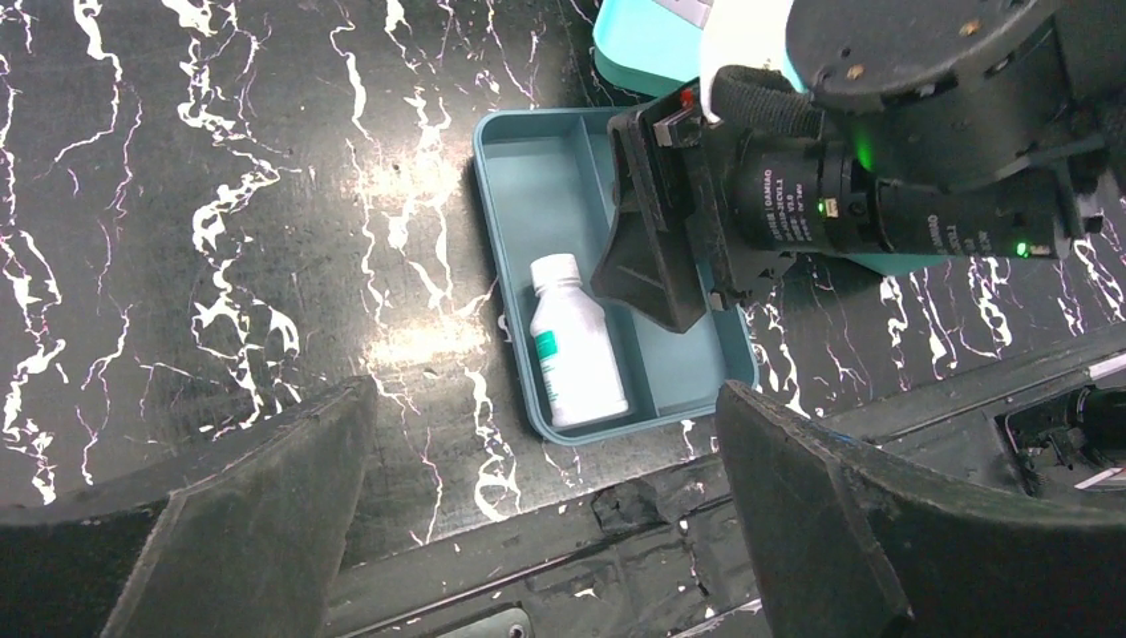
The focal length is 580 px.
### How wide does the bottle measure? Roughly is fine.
4 centimetres

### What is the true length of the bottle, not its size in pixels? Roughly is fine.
10 centimetres

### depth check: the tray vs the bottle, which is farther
the tray

